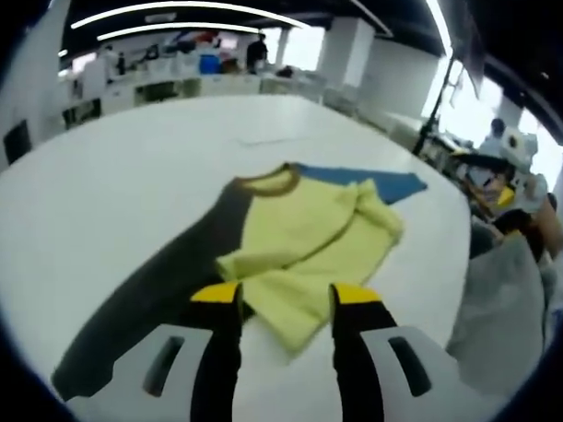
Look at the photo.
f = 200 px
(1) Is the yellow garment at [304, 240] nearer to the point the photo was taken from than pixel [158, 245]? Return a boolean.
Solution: False
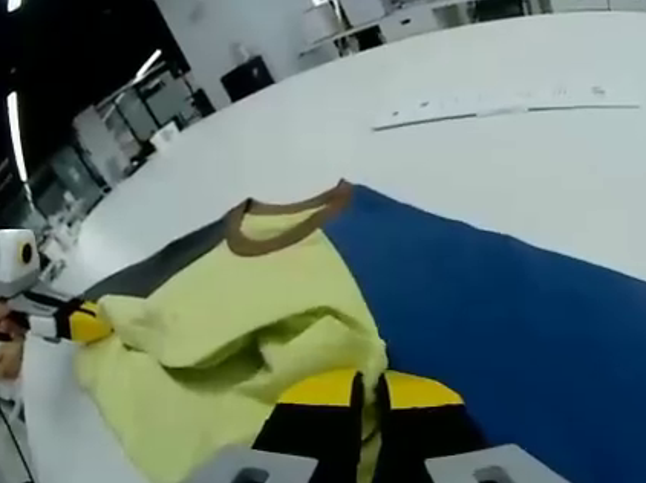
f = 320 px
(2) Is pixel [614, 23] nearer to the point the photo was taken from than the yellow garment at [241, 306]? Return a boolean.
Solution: False
